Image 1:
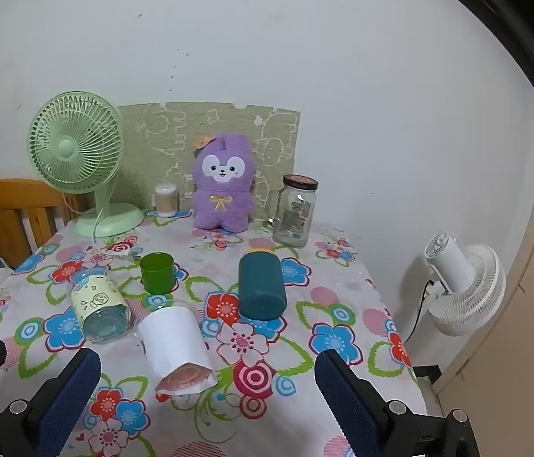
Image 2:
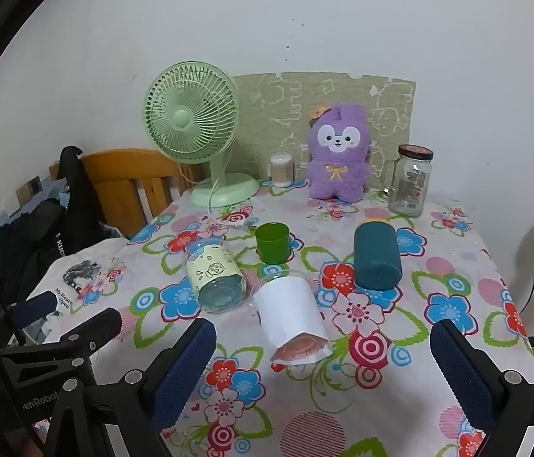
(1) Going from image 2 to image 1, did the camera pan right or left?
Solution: Right
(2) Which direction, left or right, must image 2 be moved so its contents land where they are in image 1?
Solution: Left
